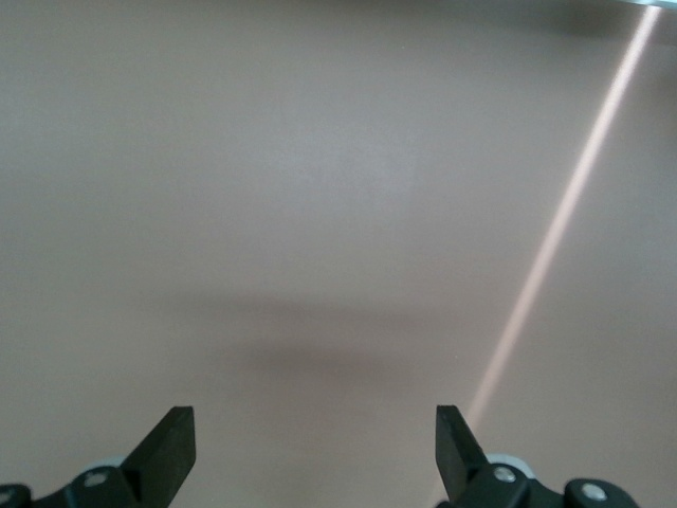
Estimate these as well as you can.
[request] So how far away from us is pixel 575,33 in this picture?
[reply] around 563 mm
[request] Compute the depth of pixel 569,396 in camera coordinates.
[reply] around 616 mm
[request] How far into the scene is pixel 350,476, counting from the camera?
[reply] around 618 mm
